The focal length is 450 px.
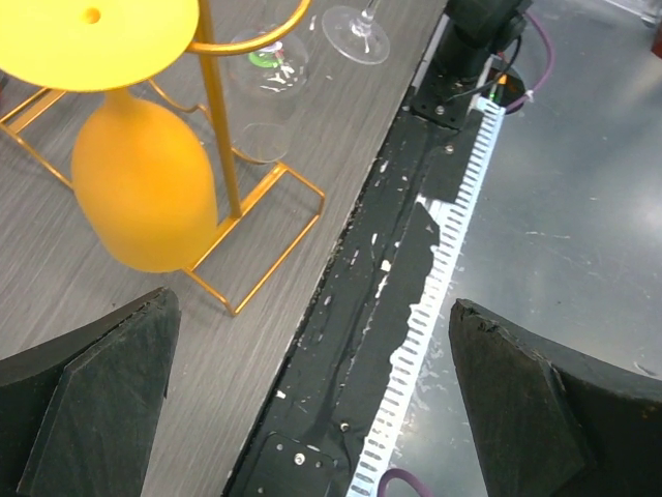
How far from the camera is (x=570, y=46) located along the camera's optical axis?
0.66 m

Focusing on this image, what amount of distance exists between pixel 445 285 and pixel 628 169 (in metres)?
0.32

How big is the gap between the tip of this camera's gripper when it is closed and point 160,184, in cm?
12.2

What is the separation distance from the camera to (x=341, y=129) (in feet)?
1.81

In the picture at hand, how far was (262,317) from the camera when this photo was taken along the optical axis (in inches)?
18.21

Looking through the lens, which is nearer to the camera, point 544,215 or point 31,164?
point 31,164

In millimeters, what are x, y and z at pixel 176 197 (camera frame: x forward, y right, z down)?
(236, -82, -27)

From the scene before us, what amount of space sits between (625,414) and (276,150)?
49.5 cm

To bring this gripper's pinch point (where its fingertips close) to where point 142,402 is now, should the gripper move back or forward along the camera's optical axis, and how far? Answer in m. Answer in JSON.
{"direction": "back", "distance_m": 0.033}

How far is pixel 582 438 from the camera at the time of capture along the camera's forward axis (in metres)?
0.07

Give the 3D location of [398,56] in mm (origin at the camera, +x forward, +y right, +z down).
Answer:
(603, 91, -259)

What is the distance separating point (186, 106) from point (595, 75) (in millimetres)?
571

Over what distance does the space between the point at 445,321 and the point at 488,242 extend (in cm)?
11.3

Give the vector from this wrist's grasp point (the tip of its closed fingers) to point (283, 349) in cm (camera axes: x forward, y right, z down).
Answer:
(30.6, -4.3, 8.4)

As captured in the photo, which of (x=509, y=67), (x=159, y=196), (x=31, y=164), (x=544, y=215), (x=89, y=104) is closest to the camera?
(x=159, y=196)

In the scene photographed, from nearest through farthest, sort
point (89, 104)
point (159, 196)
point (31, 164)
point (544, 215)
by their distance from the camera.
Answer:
point (159, 196)
point (31, 164)
point (89, 104)
point (544, 215)

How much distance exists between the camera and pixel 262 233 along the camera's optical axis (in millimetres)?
492

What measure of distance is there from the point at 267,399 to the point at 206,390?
2.37 inches

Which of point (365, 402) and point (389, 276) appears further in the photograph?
point (389, 276)

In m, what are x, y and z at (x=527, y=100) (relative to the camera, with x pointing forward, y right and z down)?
(0.609, 0.267, -0.201)

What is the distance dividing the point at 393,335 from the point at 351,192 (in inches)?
6.77

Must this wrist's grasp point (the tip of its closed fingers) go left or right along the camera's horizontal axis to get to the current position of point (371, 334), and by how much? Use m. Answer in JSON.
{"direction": "right", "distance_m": 0.048}

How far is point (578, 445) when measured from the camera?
7.6 centimetres

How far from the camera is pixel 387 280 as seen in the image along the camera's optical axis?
0.49 metres

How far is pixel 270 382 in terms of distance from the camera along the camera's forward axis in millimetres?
443

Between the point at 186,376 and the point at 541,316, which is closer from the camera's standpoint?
the point at 186,376

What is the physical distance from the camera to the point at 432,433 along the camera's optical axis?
0.45 metres
